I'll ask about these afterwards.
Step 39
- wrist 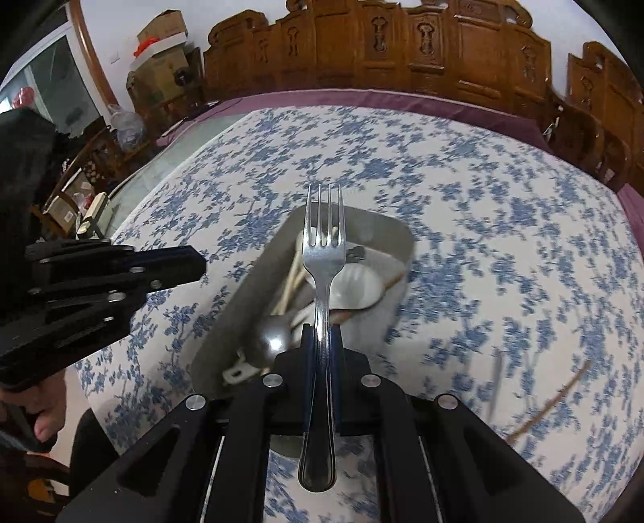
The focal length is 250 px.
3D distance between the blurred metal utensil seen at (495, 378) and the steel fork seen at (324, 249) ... 18.8 cm
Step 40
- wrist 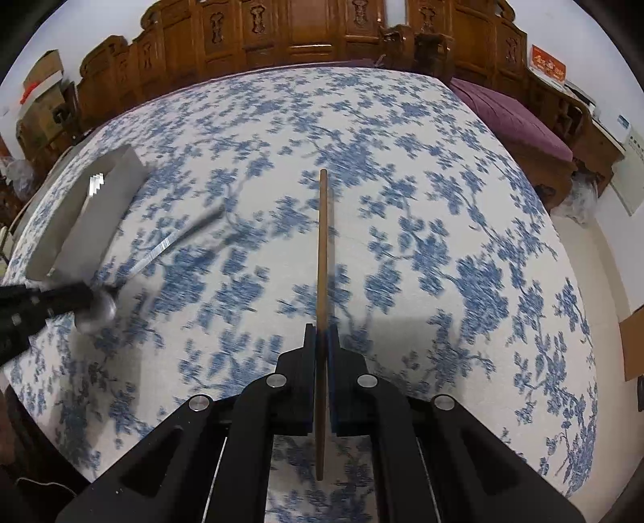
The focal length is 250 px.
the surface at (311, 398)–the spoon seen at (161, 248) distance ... 19.6 cm
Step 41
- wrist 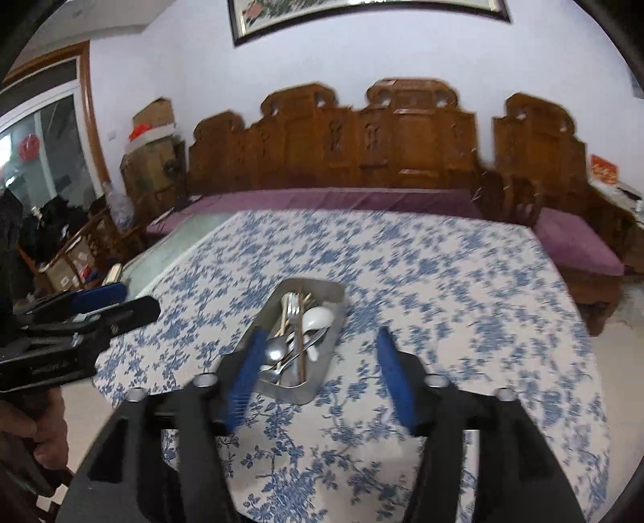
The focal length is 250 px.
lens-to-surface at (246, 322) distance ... 44.8 cm
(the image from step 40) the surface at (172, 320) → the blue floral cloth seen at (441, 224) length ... 22.6 cm
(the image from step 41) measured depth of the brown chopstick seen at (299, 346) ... 37.2 cm
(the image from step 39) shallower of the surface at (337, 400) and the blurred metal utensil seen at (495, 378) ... The surface at (337, 400)
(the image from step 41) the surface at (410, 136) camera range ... 114.5 cm
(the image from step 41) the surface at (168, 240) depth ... 86.9 cm
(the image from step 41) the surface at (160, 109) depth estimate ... 147.9 cm
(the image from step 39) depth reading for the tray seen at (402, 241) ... 22.2 cm
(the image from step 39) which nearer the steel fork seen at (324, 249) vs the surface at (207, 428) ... The surface at (207, 428)
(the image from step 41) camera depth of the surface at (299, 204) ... 125.1 cm
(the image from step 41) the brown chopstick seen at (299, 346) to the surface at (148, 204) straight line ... 188.4 cm
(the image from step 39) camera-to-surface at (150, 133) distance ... 123.6 cm
